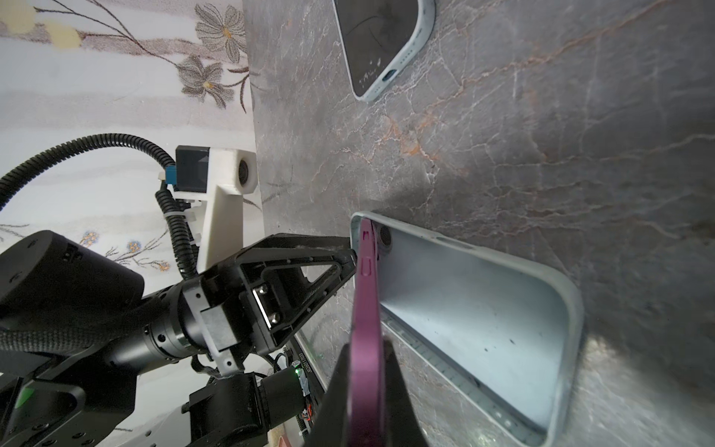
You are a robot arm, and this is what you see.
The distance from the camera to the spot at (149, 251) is 52.4 cm.
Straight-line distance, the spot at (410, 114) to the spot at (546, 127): 7.5 cm.
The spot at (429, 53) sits 13.5 cm from the camera.
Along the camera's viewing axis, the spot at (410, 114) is 15.2 cm out.
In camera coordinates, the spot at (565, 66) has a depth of 8.7 cm.
